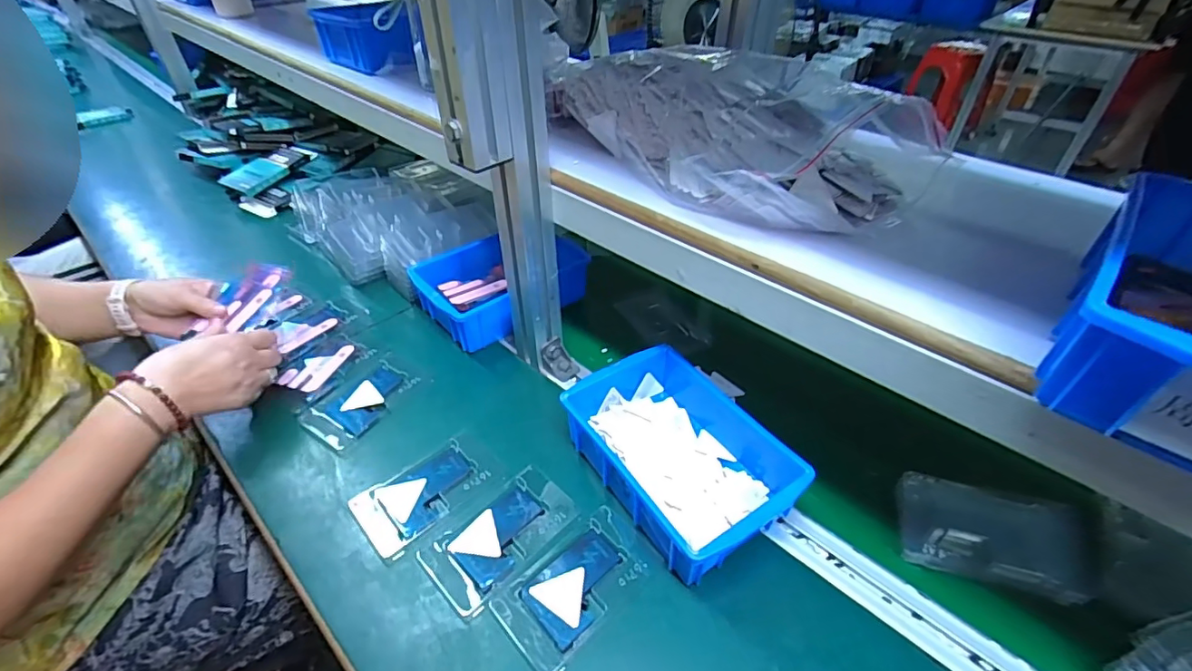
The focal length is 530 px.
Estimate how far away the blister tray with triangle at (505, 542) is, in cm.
46.0
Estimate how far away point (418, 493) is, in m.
0.485
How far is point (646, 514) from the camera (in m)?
0.452
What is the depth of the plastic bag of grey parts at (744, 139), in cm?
48.4
